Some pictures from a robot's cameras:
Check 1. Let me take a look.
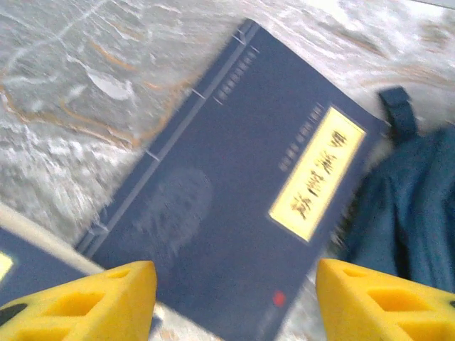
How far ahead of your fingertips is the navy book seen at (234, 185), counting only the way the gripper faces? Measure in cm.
Around 9.5 cm forward.

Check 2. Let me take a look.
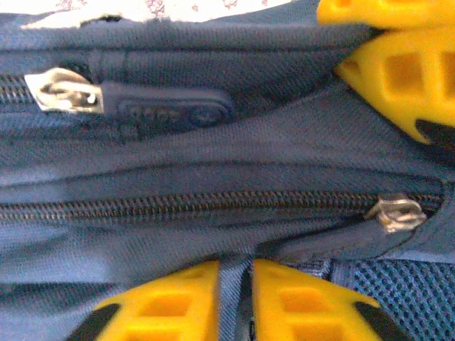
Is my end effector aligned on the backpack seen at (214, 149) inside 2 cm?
no

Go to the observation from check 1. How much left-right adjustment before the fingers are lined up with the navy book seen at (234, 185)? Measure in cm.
About 0.3 cm to the right, I think.

